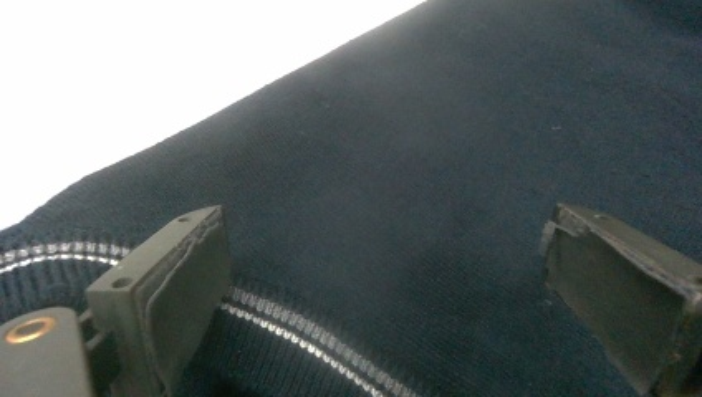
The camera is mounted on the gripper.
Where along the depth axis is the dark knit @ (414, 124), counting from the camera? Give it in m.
Roughly 0.170 m from the viewpoint.
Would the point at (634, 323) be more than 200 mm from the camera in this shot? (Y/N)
N
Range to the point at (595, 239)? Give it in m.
The point at (595, 239) sits about 0.079 m away.
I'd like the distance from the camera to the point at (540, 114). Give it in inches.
About 7.3 in from the camera.
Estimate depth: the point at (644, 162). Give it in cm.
About 17.5 cm.
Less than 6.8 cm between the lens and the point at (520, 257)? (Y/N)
N
